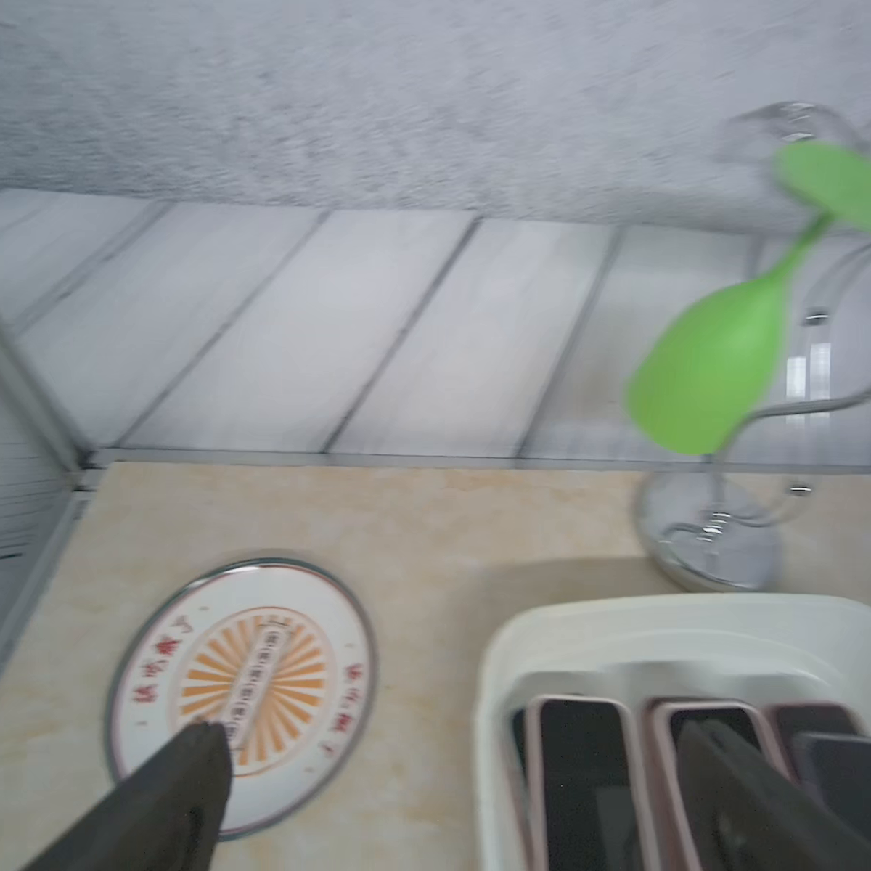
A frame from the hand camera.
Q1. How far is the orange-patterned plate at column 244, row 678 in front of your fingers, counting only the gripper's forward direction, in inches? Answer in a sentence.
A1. The forward distance from the fingertips along the gripper's pointing direction to the orange-patterned plate at column 244, row 678 is 7.5in.

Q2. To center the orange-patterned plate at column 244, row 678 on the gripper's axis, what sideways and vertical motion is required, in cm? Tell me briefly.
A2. The gripper should go 14.1cm left and 21.3cm down.

